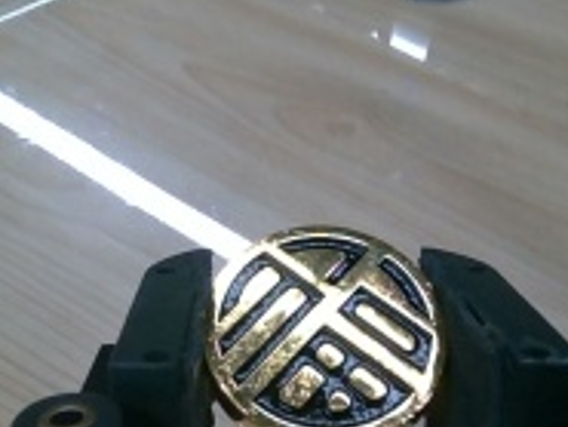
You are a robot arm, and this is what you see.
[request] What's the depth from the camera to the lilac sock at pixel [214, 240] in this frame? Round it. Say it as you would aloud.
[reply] Not in view
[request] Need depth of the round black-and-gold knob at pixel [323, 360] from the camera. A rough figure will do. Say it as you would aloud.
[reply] Eighty-six millimetres
